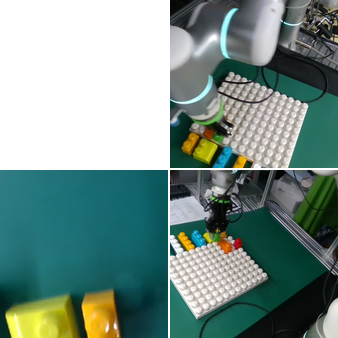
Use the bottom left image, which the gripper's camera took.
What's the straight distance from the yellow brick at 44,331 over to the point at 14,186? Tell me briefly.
About 0.147 m apart.
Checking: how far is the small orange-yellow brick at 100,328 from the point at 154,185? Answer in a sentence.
That's roughly 0.149 m.
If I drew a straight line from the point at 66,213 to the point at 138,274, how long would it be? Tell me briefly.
Roughly 0.098 m.
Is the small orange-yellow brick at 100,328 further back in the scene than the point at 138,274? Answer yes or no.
no
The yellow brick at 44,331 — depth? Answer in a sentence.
It's roughly 0.296 m from the lens.
